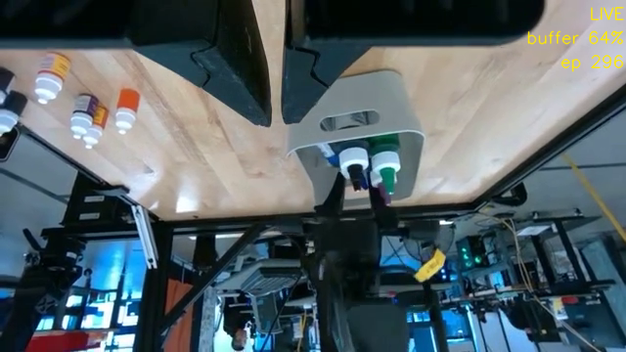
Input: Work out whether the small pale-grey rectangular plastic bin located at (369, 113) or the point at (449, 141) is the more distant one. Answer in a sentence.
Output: Of the two, the small pale-grey rectangular plastic bin located at (369, 113) and the point at (449, 141), the farther is the point at (449, 141).
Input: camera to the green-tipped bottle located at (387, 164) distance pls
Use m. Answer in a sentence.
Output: The green-tipped bottle located at (387, 164) appears at a camera distance of 0.300 m.
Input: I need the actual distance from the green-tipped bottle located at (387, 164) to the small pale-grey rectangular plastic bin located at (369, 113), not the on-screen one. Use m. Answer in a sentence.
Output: The straight-line distance between the green-tipped bottle located at (387, 164) and the small pale-grey rectangular plastic bin located at (369, 113) is 0.052 m.
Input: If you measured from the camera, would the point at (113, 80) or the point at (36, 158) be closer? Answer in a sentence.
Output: Out of the point at (113, 80) and the point at (36, 158), closest to the camera is the point at (113, 80).
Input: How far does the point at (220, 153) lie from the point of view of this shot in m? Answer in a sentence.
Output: From the lens, the point at (220, 153) is about 0.469 m away.
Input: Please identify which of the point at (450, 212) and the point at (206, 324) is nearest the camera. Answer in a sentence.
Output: In the comparison between the point at (450, 212) and the point at (206, 324), the closer to the camera is the point at (450, 212).
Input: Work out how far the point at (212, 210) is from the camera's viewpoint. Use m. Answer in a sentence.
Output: The range from the camera to the point at (212, 210) is 0.691 m.
